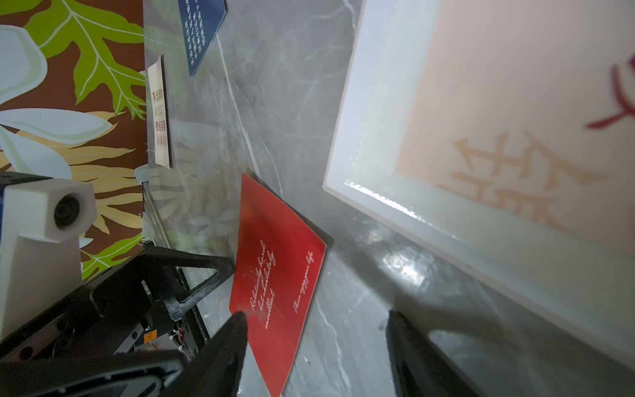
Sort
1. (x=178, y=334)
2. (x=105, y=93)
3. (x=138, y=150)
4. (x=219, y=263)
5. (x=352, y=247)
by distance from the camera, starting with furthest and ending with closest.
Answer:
(x=138, y=150)
(x=105, y=93)
(x=178, y=334)
(x=219, y=263)
(x=352, y=247)

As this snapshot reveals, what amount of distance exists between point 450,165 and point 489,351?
0.193 ft

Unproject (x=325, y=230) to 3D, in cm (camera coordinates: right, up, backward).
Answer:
(0.5, -1.6, -12.0)

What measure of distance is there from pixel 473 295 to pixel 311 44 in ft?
0.40

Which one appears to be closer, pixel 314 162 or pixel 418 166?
pixel 418 166

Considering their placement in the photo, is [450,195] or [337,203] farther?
[337,203]

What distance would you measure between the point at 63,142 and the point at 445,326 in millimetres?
623

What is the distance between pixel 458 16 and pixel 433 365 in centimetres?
9.8

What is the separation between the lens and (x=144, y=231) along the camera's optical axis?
54.9 cm

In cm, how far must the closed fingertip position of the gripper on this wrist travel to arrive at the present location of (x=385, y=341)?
3.4

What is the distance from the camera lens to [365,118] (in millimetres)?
96

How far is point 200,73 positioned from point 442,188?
0.778ft

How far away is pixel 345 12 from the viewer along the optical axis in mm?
97

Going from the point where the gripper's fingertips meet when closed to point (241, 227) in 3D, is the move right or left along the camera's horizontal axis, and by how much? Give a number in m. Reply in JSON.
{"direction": "left", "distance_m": 0.065}

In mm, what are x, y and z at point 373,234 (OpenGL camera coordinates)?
(26, -15, -100)

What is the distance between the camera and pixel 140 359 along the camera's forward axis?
0.359 ft

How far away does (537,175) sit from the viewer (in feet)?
0.19

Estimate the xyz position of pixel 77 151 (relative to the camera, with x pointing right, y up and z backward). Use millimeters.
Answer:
(-459, 82, -426)

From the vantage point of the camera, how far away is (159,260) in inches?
7.89

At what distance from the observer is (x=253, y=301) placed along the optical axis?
0.617ft

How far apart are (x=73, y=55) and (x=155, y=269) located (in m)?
0.41

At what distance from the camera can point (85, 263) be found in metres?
0.52

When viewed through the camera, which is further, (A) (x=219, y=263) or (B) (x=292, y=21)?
(A) (x=219, y=263)

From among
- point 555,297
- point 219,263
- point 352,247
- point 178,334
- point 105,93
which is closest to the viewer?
point 555,297

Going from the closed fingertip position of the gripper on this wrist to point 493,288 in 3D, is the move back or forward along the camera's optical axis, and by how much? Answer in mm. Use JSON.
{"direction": "back", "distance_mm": 24}

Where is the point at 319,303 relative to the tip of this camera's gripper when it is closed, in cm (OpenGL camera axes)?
(0.1, -0.8, -3.6)

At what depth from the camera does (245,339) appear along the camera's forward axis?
0.10 metres
